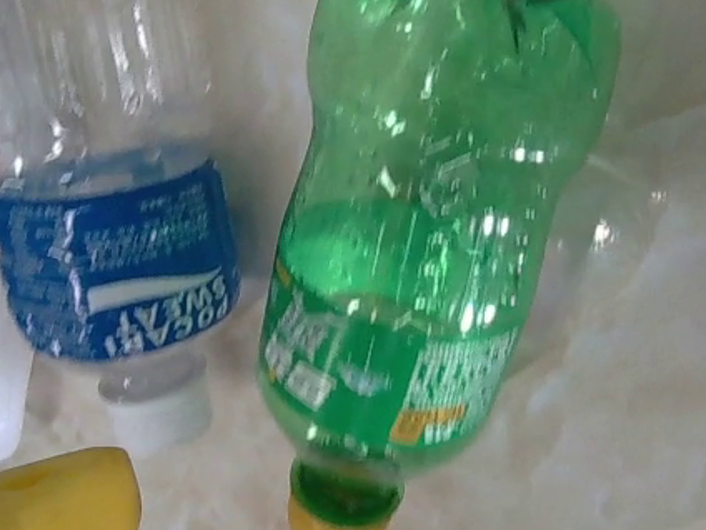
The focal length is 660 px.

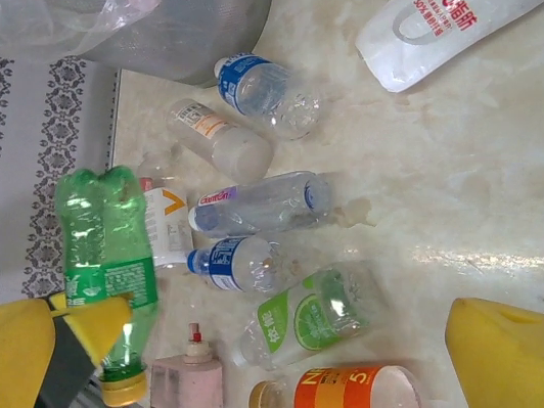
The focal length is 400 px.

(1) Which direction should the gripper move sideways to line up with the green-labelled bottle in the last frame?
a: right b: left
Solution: b
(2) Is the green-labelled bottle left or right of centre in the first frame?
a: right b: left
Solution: a
